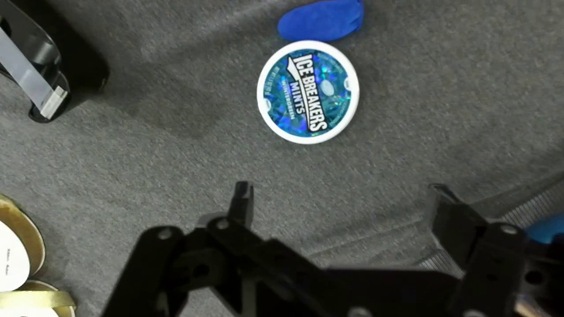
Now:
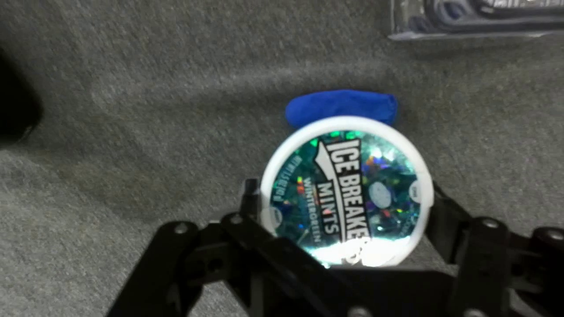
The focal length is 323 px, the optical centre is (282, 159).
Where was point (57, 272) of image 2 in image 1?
[141, 187]
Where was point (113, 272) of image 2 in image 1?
[179, 181]
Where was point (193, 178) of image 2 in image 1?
[221, 100]
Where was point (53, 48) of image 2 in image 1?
[107, 19]
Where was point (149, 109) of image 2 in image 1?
[180, 52]
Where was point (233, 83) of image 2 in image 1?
[235, 18]
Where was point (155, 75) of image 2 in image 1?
[180, 24]
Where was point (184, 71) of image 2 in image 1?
[199, 17]
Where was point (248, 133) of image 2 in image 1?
[255, 57]
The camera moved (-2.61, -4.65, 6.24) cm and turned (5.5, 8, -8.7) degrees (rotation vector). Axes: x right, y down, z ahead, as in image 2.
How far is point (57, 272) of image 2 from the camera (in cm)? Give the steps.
In image 1: (141, 187)
Lens distortion: small
Corrected for the turn = (141, 187) rotated by (-5.5, -8, 8.7) degrees = (76, 195)
Shift in y = 195 − 272 = -77 px
Pixels from centre = 195 − 159 = 36 px
Depth = (focal length × move down − pixels from centre × move ahead) / shift = (323 × (-4.65) − 36 × 6.24) / (-77) = (-1501.95 − 224.64) / (-77) = -1726.59 / (-77) = 22.4 cm
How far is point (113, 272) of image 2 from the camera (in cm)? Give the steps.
In image 1: (179, 181)
Lens distortion: small
Corrected for the turn = (179, 181) rotated by (-5.5, -8, 8.7) degrees = (121, 194)
Shift in y = 194 − 272 = -78 px
Pixels from centre = 194 − 159 = 35 px
Depth = (focal length × move down − pixels from centre × move ahead) / shift = (323 × (-4.65) − 35 × 6.24) / (-78) = (-1501.95 − 218.4) / (-78) = -1720.35 / (-78) = 22.1 cm
